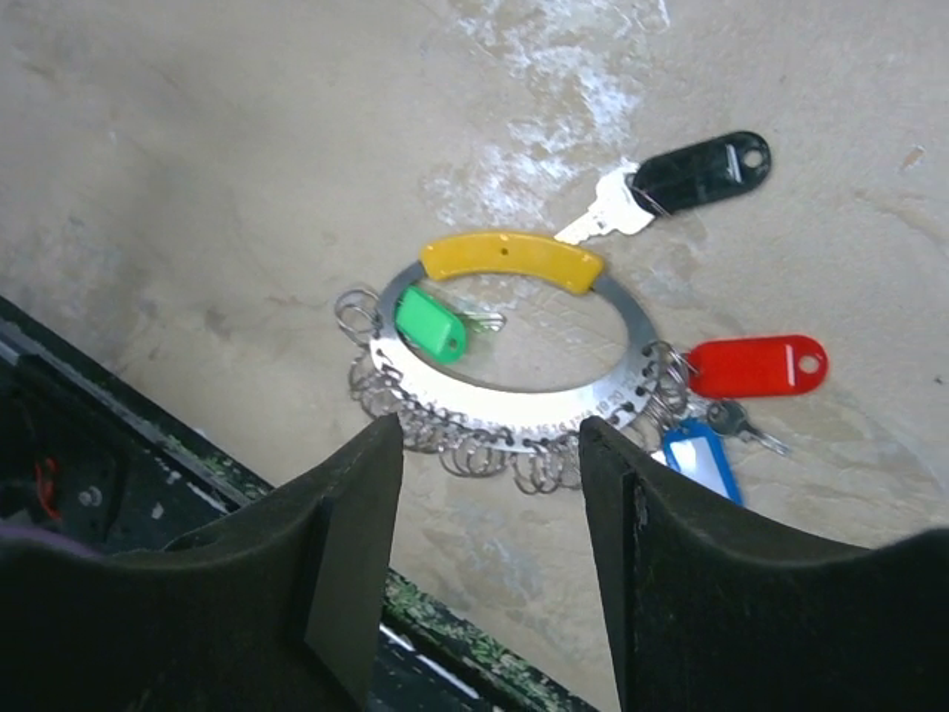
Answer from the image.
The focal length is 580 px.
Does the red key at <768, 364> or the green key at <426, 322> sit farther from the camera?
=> green key
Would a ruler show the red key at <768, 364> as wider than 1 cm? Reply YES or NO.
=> YES
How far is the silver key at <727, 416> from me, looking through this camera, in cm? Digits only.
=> 21.9
